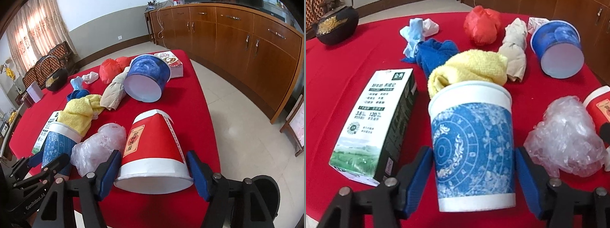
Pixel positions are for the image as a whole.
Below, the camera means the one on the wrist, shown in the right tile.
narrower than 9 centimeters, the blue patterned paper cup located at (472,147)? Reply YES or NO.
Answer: YES
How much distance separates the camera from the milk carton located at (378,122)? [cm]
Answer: Roughly 13.1 centimeters.
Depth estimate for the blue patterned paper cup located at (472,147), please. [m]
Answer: I'd say 0.096 meters.
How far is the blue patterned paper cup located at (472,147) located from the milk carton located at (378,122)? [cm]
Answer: The distance is about 9.0 centimeters.
